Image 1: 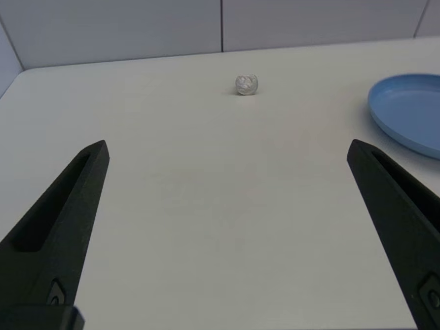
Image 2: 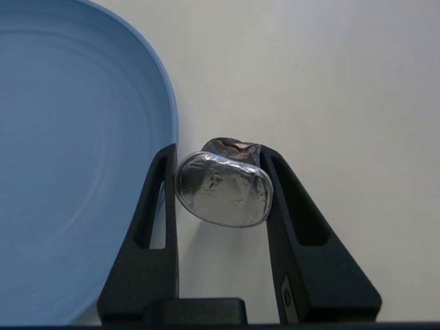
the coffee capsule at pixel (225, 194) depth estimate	10.1 cm.
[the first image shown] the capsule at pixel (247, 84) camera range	51.4 cm.
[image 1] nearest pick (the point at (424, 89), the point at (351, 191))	The point at (351, 191).
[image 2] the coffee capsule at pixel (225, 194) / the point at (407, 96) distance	15.6 cm.
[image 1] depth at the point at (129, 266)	30.2 cm.
